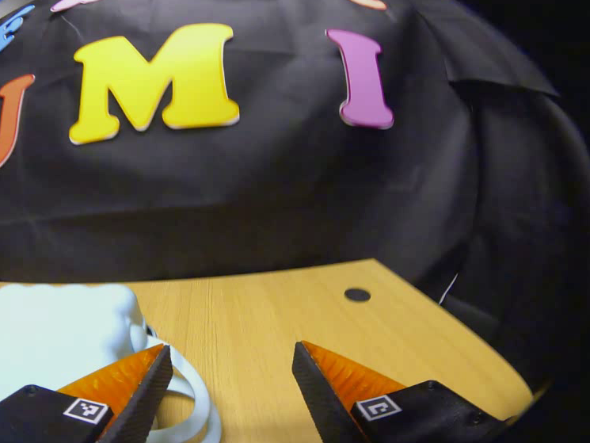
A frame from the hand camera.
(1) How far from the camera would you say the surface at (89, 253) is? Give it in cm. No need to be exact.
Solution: 39
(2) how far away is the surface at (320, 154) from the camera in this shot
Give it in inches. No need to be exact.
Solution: 19
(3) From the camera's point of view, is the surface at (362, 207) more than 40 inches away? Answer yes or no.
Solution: No
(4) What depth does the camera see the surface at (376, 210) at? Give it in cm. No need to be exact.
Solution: 57
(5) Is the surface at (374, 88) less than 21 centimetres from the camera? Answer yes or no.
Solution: No
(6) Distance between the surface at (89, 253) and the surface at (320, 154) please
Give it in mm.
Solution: 538
